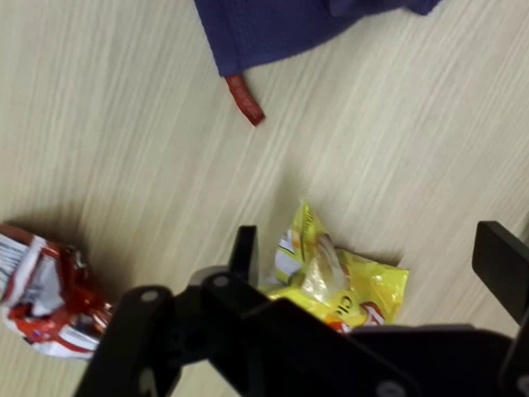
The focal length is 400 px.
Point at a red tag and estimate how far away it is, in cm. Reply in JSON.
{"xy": [246, 100], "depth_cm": 30.2}
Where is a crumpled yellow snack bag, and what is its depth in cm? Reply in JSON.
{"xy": [345, 289], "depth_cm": 29.6}
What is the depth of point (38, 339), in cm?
30.8
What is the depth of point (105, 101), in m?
0.312
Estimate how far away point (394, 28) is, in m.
0.289
